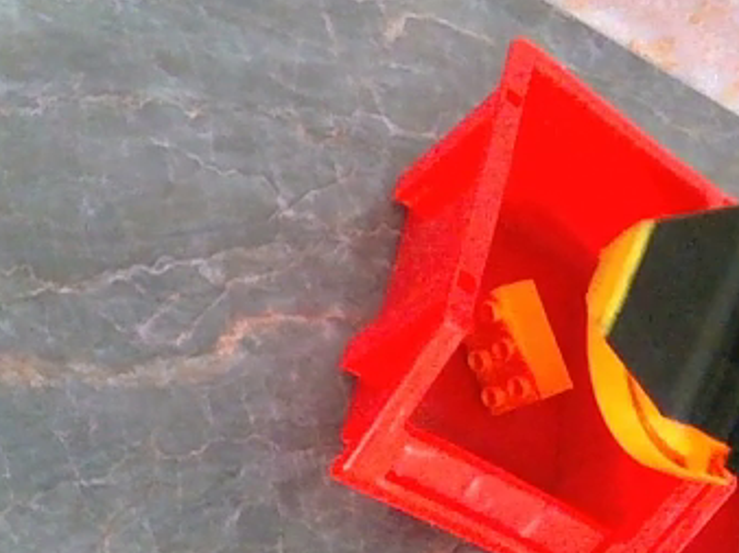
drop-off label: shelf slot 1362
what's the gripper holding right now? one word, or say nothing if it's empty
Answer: nothing
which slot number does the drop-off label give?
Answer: slot 1362
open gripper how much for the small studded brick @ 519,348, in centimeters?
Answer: 3.6
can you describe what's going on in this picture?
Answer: a red plastic bin sits on a grey, marble-look surface with pale and rusty veins. inside it is a single orange toy brick with round studs. a black and yellow-orange part, probably the gripper, reaches in from the right edge.
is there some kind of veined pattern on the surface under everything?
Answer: yes, there is
